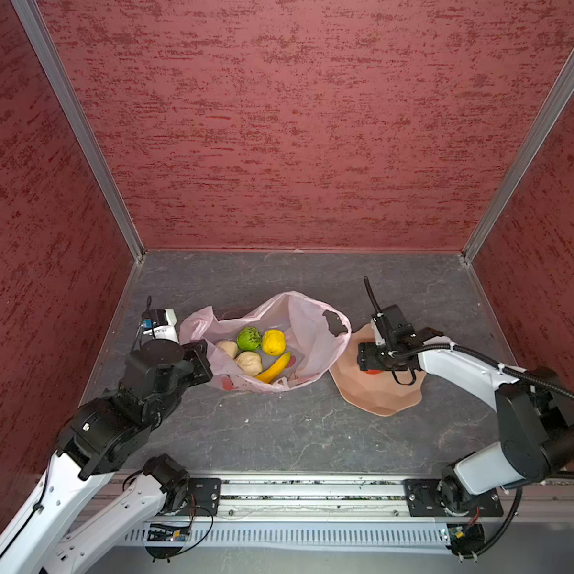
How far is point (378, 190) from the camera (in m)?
1.066
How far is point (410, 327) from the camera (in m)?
0.738
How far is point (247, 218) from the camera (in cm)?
115.9
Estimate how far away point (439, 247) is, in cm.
127.2
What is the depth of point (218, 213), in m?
1.146
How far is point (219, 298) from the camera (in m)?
1.104
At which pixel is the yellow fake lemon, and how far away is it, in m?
(273, 341), 0.945 m
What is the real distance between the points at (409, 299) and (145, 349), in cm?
87.6
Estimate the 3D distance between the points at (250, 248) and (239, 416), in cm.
61.4
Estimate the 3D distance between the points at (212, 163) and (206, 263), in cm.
35.3
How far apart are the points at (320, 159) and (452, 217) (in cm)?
50.3
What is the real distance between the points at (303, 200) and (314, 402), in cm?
60.9
